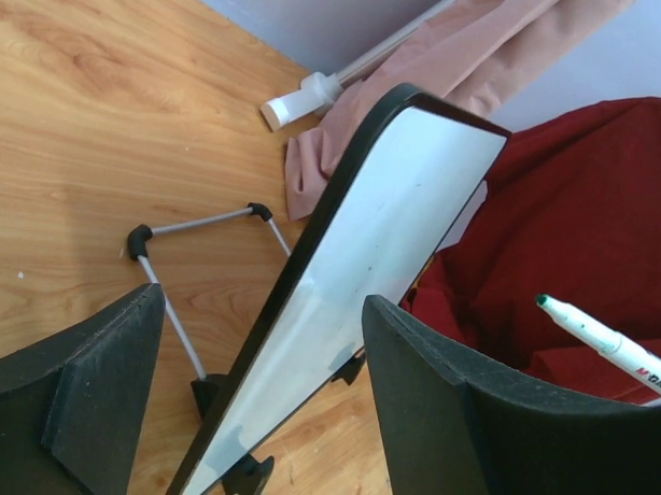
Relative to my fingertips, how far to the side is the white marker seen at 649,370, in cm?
13.4 cm right

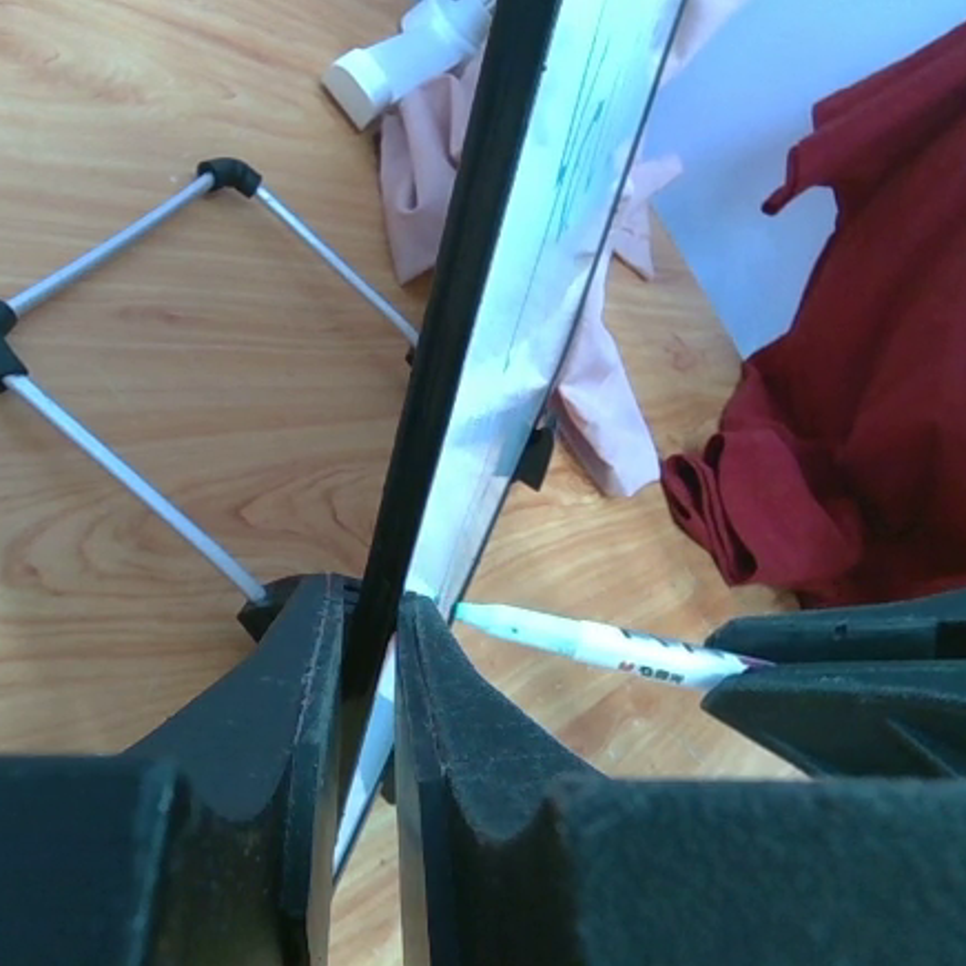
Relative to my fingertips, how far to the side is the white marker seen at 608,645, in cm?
5.4 cm right

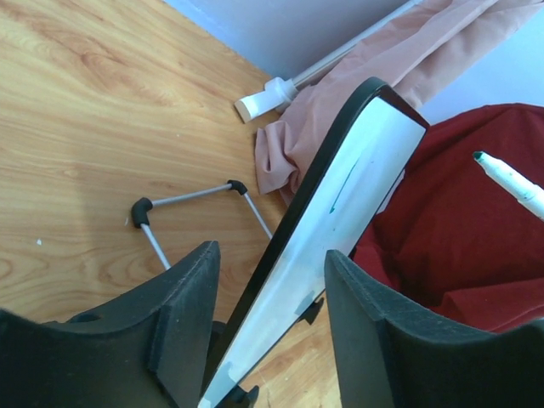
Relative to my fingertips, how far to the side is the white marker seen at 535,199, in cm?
11.3 cm right

